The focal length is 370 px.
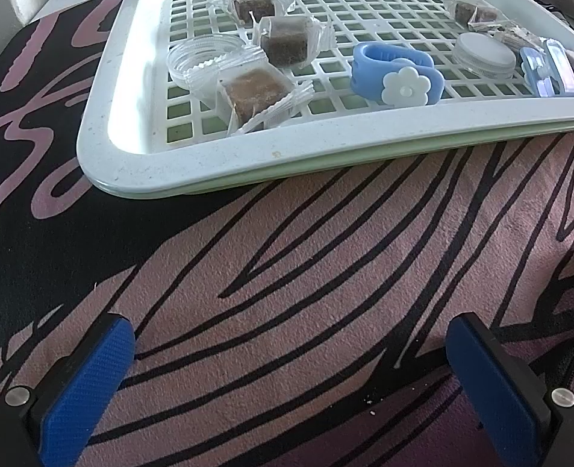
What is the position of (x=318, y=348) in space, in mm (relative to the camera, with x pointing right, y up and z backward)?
(10, -36, -112)

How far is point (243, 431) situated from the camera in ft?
0.321

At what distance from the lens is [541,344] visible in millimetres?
107

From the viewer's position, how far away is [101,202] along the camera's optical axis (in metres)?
0.143

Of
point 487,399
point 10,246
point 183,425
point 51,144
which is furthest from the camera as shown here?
point 51,144

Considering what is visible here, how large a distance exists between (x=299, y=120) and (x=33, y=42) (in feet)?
0.914

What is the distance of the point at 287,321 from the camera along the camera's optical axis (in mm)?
117

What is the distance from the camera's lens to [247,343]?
113mm

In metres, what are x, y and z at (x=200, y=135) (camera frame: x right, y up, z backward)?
(-0.036, 0.041, -0.148)

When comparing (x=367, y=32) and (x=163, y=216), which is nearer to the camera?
(x=163, y=216)

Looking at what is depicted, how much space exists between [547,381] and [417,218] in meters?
0.082

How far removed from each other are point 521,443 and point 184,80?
0.602ft

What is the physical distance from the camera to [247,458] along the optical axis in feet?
0.306

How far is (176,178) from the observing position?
10.4 centimetres

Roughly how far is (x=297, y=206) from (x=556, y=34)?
9.91 inches

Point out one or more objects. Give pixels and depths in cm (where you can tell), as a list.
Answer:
- light blue case (542, 78): 15.5 cm
- white flower (397, 81): 14.2 cm
- white round jar (485, 57): 17.0 cm
- white slotted tray (117, 162): 10.8 cm
- clear round lid (202, 56)

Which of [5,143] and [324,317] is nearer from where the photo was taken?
[324,317]

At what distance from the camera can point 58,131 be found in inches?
6.70
